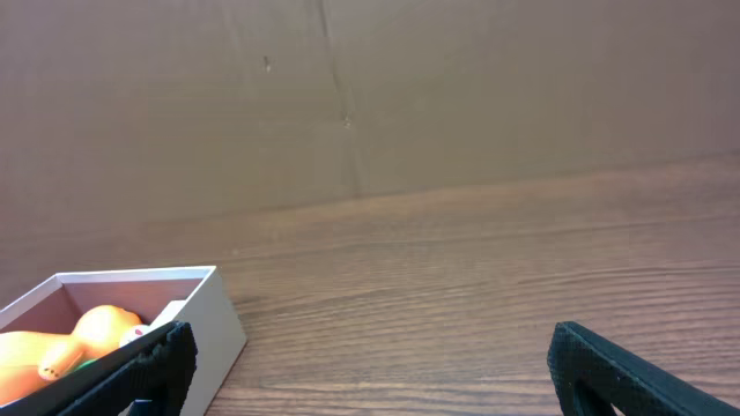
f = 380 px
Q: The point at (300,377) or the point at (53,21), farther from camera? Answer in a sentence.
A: The more distant is the point at (53,21).
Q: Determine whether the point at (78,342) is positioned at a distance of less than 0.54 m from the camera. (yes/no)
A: Yes
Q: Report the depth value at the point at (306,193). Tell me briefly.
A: 0.663 m, roughly.
